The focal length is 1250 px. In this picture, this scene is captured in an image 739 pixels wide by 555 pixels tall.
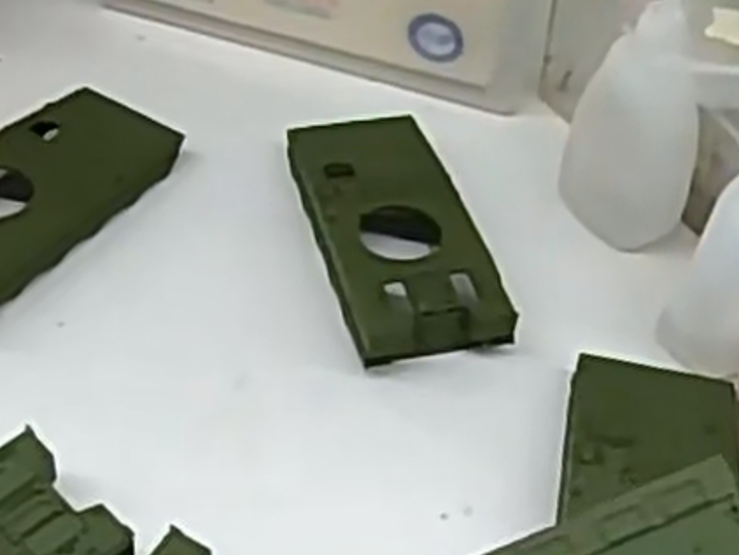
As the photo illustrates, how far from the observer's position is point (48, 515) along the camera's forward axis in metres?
0.305

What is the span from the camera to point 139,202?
410 millimetres

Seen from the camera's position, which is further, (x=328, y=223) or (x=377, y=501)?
(x=328, y=223)

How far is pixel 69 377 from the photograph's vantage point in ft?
1.179

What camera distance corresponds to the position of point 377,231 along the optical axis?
38.6 cm

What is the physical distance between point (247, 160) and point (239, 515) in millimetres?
141

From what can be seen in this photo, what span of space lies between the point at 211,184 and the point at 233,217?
17mm

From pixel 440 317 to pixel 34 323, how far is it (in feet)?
0.393

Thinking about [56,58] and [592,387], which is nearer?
[592,387]

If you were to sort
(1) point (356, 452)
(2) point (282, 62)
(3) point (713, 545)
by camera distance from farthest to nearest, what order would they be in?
(2) point (282, 62) > (1) point (356, 452) > (3) point (713, 545)

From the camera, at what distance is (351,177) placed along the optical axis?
0.404m

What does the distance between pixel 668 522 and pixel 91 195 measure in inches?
10.72

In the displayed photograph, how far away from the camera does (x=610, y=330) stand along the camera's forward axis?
0.380m

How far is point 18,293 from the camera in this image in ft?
1.231

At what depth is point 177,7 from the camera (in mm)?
481

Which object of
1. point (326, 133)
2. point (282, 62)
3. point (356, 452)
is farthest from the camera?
point (282, 62)

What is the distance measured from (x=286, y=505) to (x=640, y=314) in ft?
0.421

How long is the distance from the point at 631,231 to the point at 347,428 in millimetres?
120

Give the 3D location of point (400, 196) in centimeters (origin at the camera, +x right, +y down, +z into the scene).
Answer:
(1.0, -2.6, 39.7)

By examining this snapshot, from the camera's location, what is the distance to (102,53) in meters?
0.473

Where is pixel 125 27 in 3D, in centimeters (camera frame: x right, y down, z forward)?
(-9.5, -9.7, 48.4)

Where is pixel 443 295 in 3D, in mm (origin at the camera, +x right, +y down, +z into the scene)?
(22, 5, 366)

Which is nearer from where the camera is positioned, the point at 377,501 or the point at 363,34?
the point at 377,501
